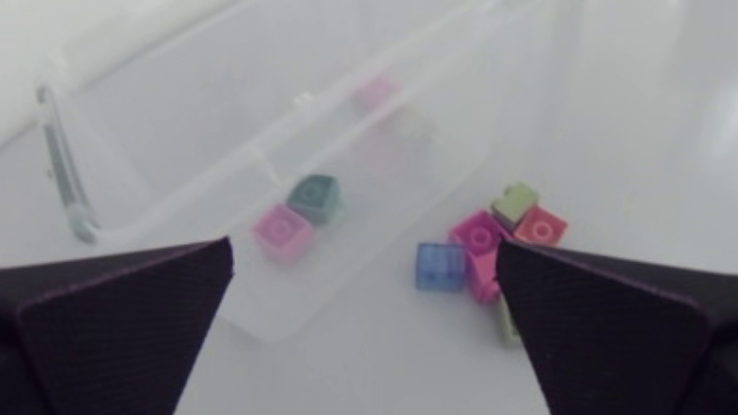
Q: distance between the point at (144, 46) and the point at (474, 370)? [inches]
12.0 in
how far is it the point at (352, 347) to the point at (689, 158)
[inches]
13.5 in
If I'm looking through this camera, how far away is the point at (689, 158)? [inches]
12.7 in
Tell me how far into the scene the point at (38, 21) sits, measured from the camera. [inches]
14.9 in
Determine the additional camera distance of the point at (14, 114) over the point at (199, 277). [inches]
13.1 in
